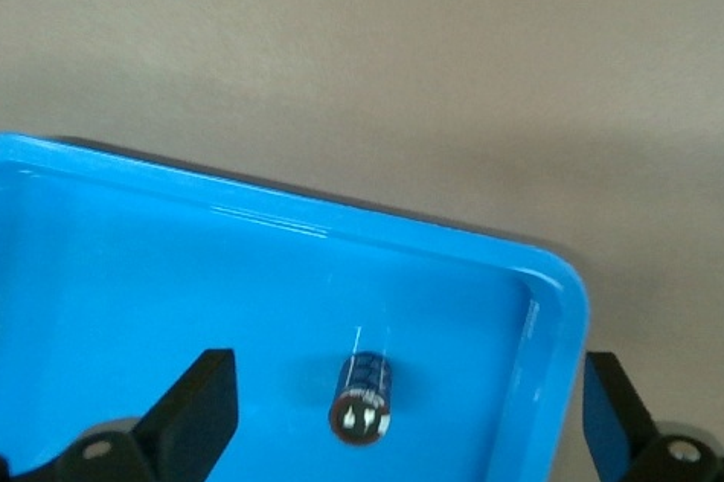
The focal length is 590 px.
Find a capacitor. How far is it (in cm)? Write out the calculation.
Location: (362, 397)
Endpoints: (334, 398), (390, 398)
Apparent size = 390 − 334 = 56 px
Actual size ≈ 2.8 cm
Distance from the camera = focal length × actual size ÷ apparent size = 590 × 2.8 ÷ 56 = 29.5 cm
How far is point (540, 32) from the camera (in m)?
0.323
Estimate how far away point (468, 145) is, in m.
0.326
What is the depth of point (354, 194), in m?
0.324
